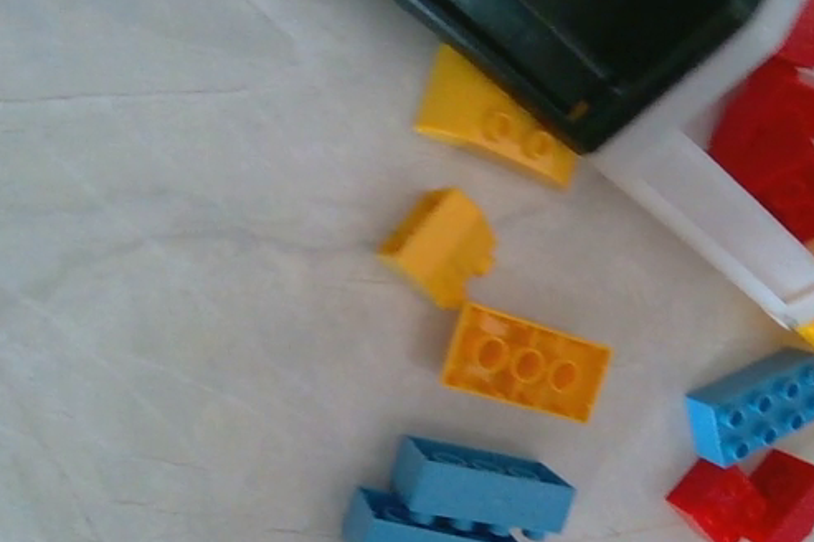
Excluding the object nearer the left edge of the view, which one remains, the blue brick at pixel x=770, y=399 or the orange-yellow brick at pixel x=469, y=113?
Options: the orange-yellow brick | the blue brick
the blue brick
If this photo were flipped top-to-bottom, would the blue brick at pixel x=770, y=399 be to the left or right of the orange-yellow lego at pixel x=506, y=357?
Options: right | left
right
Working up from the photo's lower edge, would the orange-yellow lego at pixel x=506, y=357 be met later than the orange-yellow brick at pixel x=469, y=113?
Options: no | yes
no
